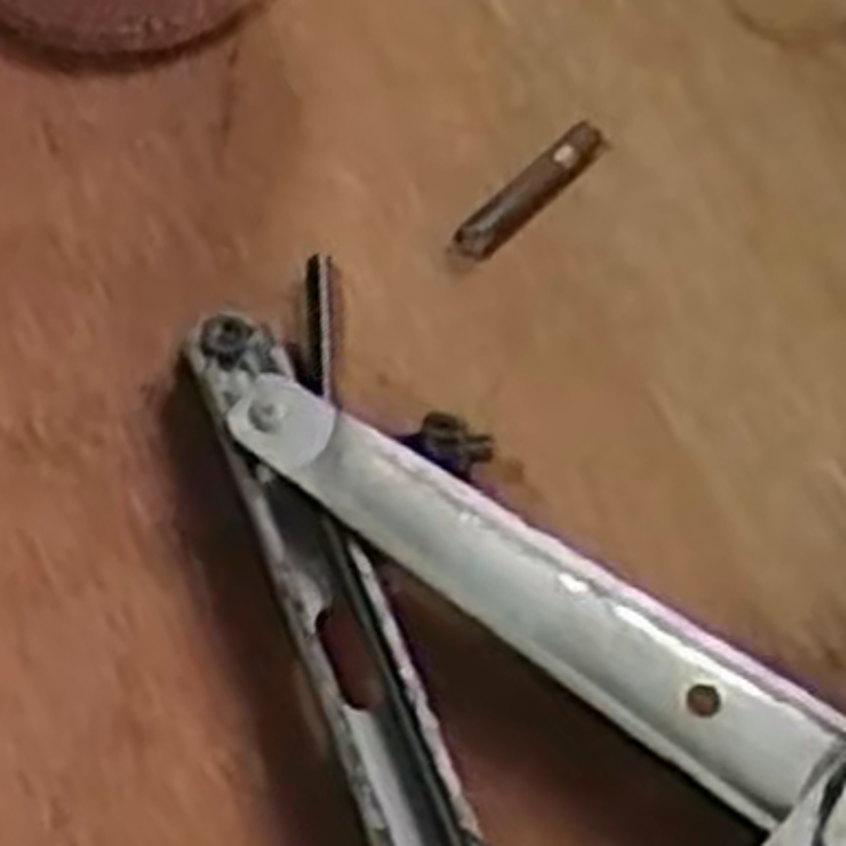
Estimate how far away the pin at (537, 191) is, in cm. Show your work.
Edges: (456, 254), (599, 129)
Physical size ≈ 4.5 cm
Size in the image = √((599 − 456)² + (254 − 129)²) = 190 px
Focal length ≈ 1750 px
Depth = focal length × physical size ÷ size in the image = 1750 × 4.5 ÷ 190 = 41.4 cm
